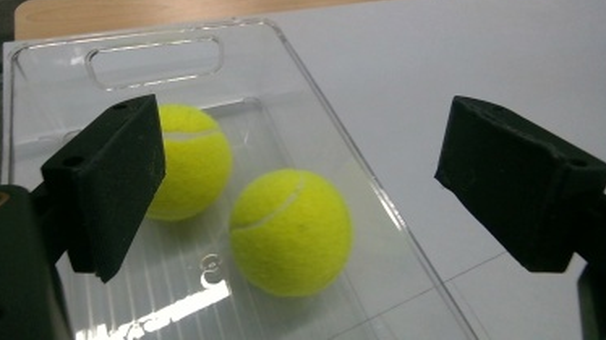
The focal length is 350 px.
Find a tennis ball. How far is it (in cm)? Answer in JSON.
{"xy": [290, 224], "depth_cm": 15.5}
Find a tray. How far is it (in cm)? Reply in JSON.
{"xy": [224, 67], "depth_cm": 26.0}
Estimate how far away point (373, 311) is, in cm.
20.7
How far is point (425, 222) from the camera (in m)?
0.249
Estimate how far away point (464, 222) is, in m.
0.255
